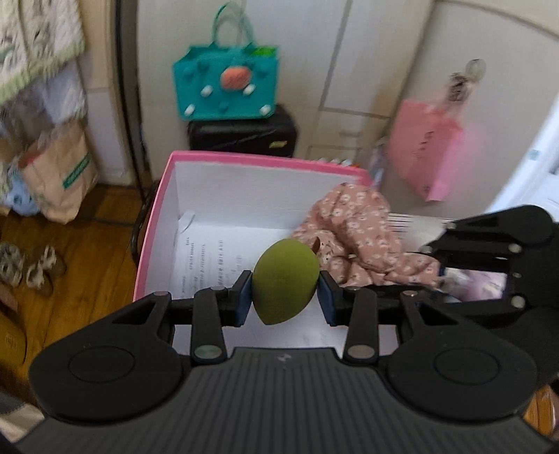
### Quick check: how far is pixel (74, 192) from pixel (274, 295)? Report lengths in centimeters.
Approximately 106.8 centimeters.

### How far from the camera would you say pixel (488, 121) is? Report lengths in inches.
Approximately 22.0 inches.

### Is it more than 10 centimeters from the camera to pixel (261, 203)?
Yep.

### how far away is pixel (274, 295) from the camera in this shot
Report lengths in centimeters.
Approximately 13.6 centimeters.

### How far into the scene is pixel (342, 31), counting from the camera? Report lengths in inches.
Approximately 29.3 inches.

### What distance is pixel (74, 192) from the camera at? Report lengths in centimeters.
Approximately 79.6 centimeters.

